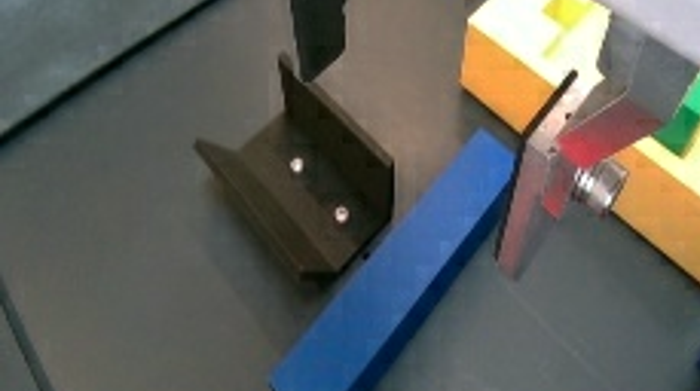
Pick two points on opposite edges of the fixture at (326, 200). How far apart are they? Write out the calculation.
True span ~ 11.9 cm
Edges: (258, 132), (368, 242)
Span in pixels = sqrt((368 - 258)**2 + (242 - 132)**2) = 156 px
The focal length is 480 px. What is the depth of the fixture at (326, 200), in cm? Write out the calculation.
Distance = focal length * true span / span in pixels = 480 * 11.9 / 156 = 36.6 cm
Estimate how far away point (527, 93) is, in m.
0.364
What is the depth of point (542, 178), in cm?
10.7
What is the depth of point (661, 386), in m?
0.303
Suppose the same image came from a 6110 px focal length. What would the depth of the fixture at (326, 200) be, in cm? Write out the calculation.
Distance = focal length * true span / span in pixels = 6110 * 11.9 / 156 = 466.1 cm
